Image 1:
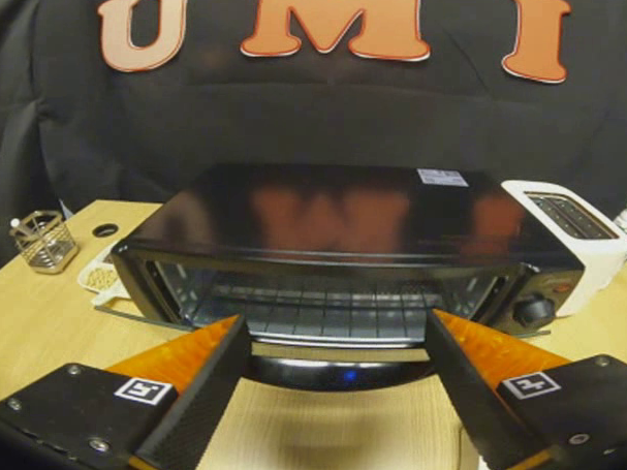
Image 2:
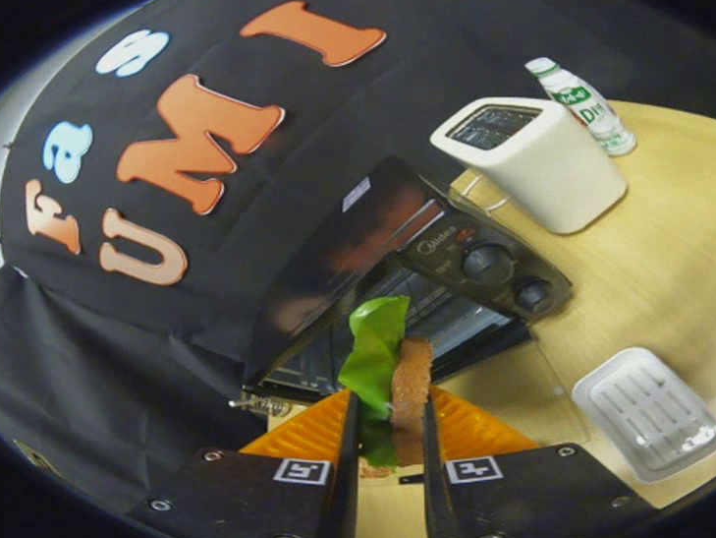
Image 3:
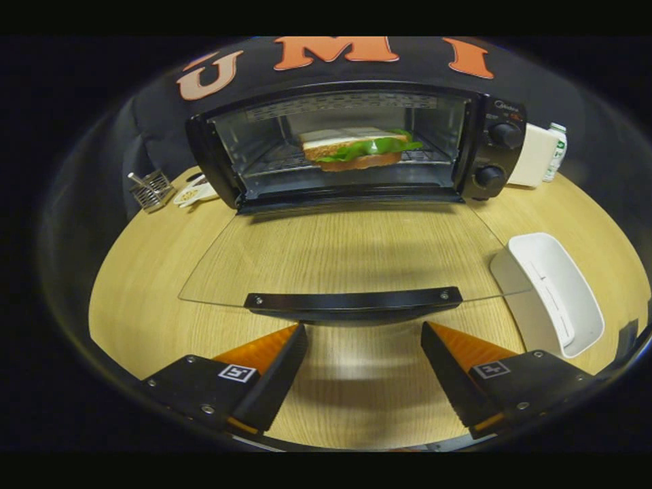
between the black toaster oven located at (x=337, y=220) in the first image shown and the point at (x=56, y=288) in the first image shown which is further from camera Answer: the point at (x=56, y=288) in the first image shown
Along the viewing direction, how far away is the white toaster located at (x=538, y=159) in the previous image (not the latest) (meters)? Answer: 0.265 meters
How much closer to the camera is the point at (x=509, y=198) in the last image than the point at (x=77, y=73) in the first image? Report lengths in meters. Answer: 0.332 meters
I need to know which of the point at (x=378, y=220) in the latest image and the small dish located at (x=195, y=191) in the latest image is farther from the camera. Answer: the small dish located at (x=195, y=191) in the latest image
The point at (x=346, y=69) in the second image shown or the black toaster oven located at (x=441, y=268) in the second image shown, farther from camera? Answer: the point at (x=346, y=69) in the second image shown
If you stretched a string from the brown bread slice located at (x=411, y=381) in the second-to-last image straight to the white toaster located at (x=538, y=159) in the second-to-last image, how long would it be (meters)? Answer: 0.272 meters
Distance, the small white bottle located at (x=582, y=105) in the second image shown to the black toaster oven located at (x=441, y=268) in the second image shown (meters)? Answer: 0.348 meters
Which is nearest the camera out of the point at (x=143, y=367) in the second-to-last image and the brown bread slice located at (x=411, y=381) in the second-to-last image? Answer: the brown bread slice located at (x=411, y=381) in the second-to-last image
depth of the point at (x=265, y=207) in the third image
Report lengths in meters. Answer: 0.282 meters
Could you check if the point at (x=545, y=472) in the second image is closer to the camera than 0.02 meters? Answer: nope
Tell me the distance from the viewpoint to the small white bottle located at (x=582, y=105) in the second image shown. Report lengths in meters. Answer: 0.294 meters
